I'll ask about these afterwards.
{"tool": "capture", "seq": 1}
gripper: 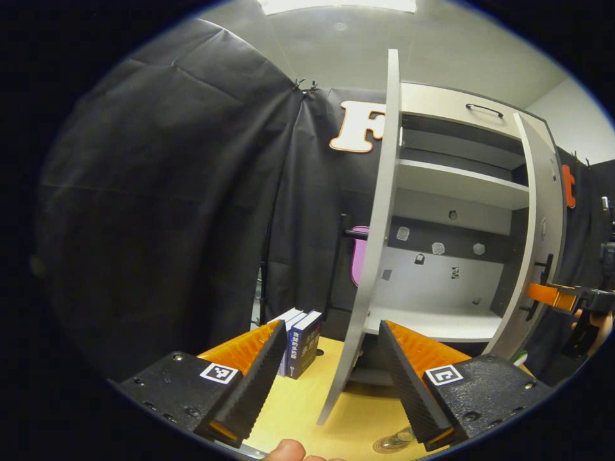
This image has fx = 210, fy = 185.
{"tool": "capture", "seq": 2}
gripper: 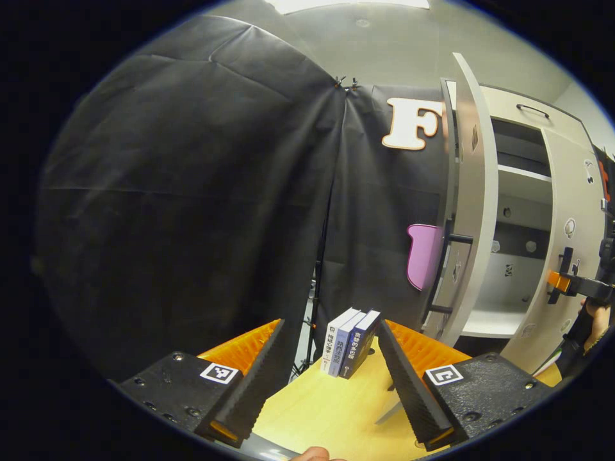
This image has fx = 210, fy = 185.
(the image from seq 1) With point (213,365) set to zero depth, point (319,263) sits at 767 millimetres.
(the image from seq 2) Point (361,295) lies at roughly 823 millimetres from the camera.
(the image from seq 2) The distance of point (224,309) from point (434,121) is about 1061 millimetres.
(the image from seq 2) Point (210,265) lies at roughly 469 millimetres from the camera.
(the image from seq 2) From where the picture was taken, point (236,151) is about 452 millimetres away.
